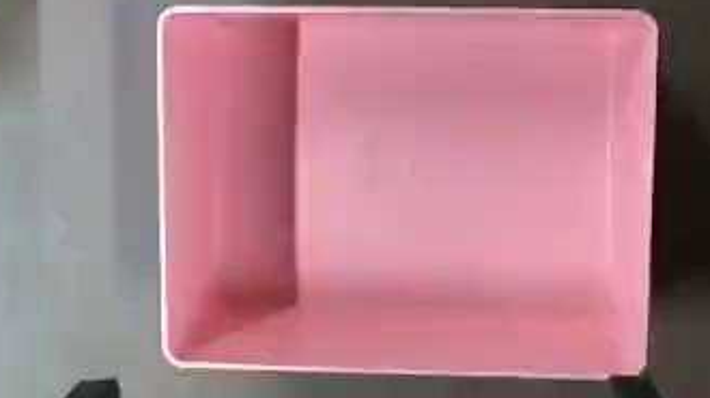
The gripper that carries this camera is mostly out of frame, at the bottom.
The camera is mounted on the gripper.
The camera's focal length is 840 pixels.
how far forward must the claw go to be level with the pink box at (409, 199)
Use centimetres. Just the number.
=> 40.3
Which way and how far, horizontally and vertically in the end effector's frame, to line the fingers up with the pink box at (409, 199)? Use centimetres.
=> 0.1 right and 6.3 down
